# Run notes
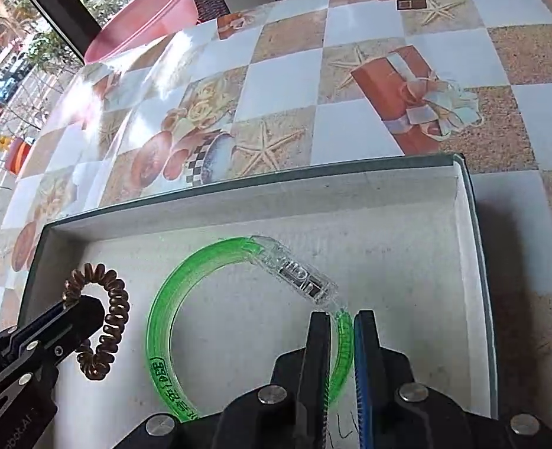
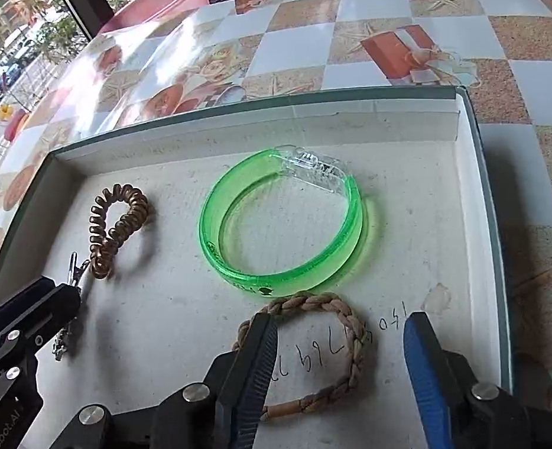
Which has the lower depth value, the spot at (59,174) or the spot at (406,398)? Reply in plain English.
It's the spot at (406,398).
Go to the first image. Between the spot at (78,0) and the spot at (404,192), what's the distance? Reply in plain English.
Roughly 122.2 centimeters.
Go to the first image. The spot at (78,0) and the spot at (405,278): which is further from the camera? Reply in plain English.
Looks like the spot at (78,0).
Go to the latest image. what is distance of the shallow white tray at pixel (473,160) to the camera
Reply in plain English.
It's roughly 12.8 centimeters from the lens.
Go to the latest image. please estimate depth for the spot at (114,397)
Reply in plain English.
Looks like 15.4 centimeters.
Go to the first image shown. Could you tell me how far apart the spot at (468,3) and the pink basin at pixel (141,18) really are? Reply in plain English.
I'd say 109.9 centimeters.
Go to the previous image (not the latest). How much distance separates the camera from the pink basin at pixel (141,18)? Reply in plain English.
About 99.9 centimeters.
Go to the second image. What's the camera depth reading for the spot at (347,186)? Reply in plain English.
It's roughly 15.7 centimeters from the lens.
